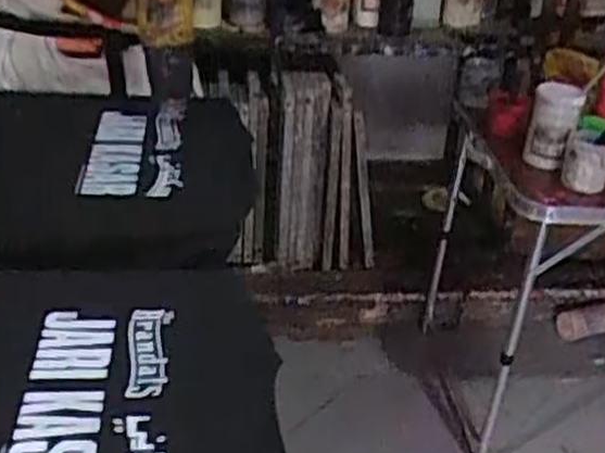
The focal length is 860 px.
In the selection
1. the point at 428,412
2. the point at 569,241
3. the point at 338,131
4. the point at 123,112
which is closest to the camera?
the point at 123,112

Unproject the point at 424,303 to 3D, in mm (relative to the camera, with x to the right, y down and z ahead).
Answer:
(328, 208, 2300)

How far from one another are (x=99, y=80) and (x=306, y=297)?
49.21 inches

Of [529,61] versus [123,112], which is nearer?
[123,112]

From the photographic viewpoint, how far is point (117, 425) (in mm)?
653

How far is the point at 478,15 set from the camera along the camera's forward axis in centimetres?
212.3

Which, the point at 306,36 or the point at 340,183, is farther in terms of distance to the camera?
the point at 340,183

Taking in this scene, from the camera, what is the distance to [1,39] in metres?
1.164

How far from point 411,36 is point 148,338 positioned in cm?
133.7

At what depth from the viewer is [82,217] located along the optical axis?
101.4 centimetres

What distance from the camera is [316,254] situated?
2296mm

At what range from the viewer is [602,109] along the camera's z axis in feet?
5.430

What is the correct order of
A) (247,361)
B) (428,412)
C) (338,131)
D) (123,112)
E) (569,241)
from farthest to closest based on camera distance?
(338,131)
(428,412)
(569,241)
(123,112)
(247,361)

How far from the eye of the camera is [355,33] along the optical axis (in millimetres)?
1933

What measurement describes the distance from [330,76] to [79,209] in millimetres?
1034

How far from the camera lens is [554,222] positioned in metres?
1.528

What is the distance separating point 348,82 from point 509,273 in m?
0.927

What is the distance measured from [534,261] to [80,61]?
3.020ft

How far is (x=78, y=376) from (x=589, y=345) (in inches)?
72.74

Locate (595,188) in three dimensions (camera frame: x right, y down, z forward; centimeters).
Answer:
(53.9, -7.0, 156.4)

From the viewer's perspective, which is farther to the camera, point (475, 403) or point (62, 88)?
point (475, 403)

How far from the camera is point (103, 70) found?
3.744ft

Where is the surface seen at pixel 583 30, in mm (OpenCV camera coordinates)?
(690, -479, 2092)
